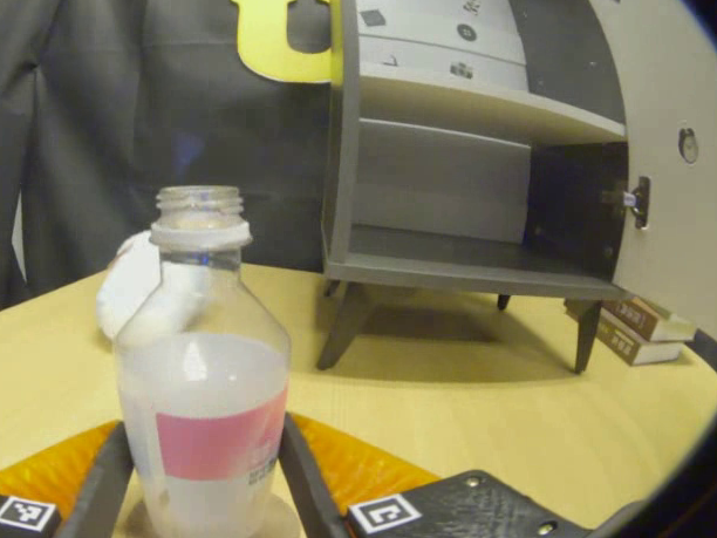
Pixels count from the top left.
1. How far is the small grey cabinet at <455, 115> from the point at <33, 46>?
Just about 1.00 m.
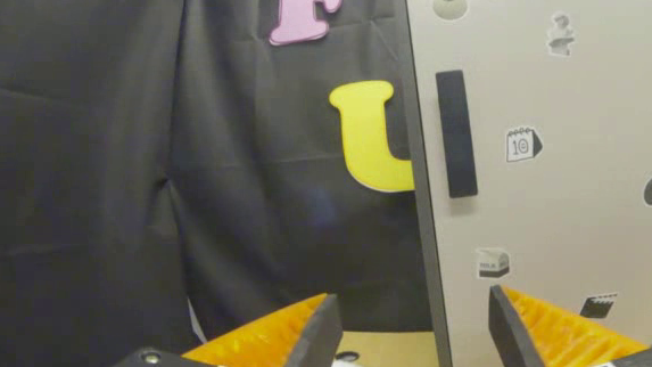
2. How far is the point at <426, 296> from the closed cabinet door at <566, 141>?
Just about 0.70 m.
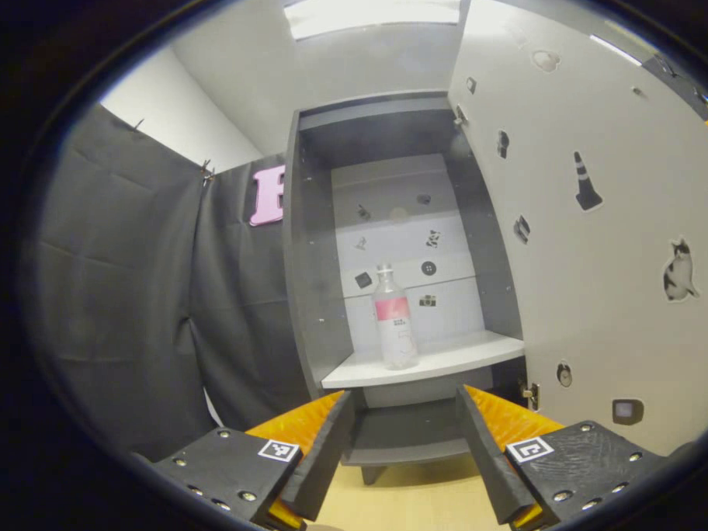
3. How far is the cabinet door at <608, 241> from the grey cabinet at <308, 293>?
Just about 0.45 m.
